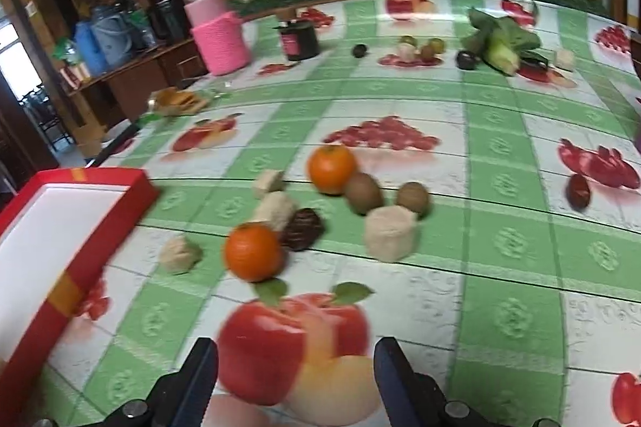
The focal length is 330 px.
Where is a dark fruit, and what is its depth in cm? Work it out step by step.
Location: (305, 228)
Edges: (290, 219), (314, 243)
Span in pixels = √((314 - 290)² + (243 - 219)²) = 34 px
True span ≈ 2.0 cm
Depth = focal length · true span / span in pixels = 330 · 2.0 / 34 = 19.4 cm
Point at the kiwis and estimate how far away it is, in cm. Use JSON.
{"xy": [363, 192], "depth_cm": 18.9}
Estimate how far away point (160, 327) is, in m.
0.187
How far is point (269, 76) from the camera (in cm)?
42.8
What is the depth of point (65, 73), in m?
1.416
